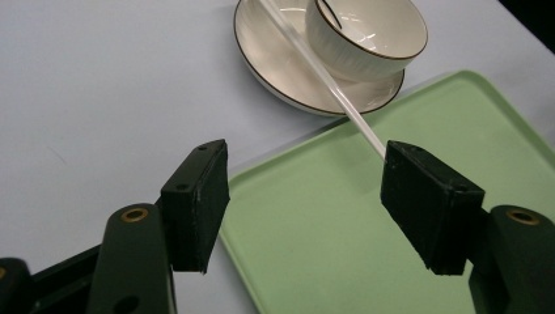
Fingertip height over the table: 12.3 centimeters
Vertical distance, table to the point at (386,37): 4.3 centimeters
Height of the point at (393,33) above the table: 4.9 centimeters
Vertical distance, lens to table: 21.9 centimeters
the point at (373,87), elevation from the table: 1.9 centimeters
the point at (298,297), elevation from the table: 0.0 centimeters
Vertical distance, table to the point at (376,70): 5.6 centimeters
